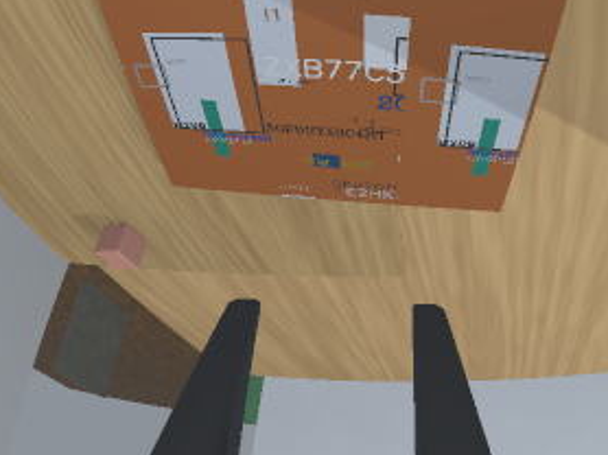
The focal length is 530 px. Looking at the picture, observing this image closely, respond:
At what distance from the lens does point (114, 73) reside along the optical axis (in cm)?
19.5

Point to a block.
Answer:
(121, 246)

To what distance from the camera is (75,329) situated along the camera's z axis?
2416 mm

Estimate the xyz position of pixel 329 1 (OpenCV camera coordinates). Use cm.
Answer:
(0.6, -6.3, 14.0)

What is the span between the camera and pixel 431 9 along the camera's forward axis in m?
0.136

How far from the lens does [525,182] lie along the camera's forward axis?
0.208 metres

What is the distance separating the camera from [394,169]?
0.198 m

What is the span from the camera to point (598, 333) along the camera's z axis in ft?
1.089

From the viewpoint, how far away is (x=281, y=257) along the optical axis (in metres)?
0.293

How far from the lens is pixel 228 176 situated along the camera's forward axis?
220mm
